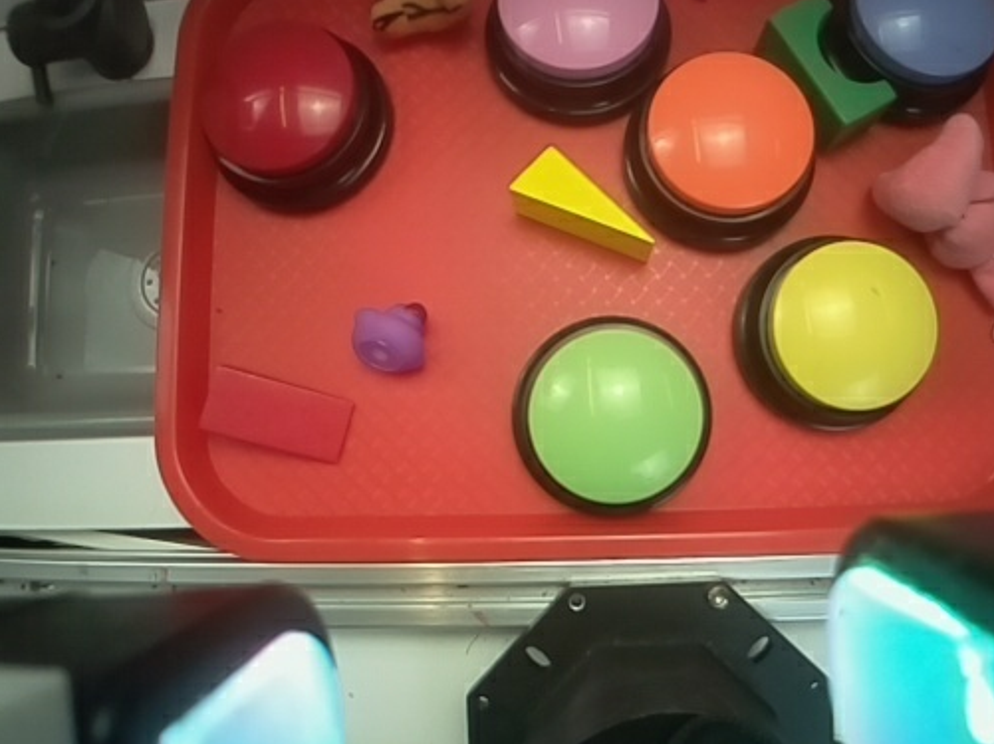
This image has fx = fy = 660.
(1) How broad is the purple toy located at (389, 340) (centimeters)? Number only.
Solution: 2.9
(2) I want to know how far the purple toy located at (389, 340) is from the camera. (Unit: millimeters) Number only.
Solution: 270
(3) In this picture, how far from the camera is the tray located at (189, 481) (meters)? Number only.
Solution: 0.278
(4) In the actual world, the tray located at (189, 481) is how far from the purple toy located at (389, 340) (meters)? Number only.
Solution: 0.110
